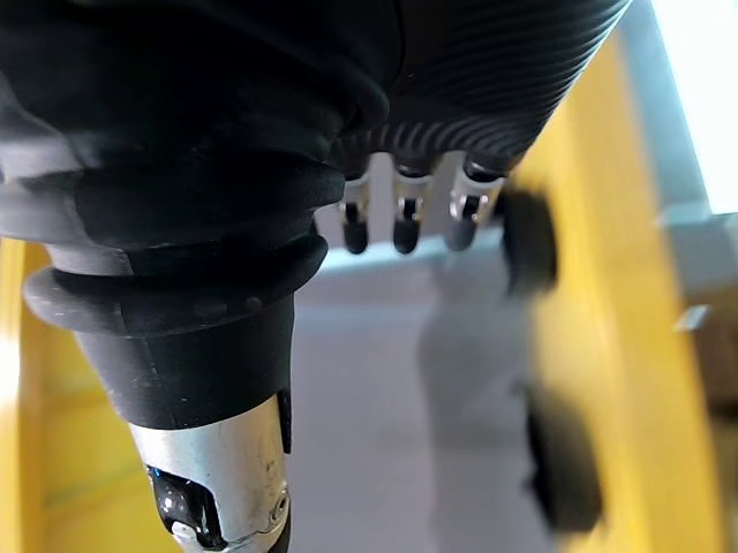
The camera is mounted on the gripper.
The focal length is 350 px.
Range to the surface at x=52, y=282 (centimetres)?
The surface at x=52, y=282 sits about 5.8 cm away.
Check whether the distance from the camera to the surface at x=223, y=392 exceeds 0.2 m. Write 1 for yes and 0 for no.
0
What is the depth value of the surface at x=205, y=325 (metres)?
The surface at x=205, y=325 sits about 0.062 m away.
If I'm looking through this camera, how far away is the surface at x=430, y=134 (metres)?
About 0.093 m.
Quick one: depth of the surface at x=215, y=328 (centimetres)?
Somewhere near 6.6 cm.
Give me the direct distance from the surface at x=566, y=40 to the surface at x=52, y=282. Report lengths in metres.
I'd say 0.105 m.
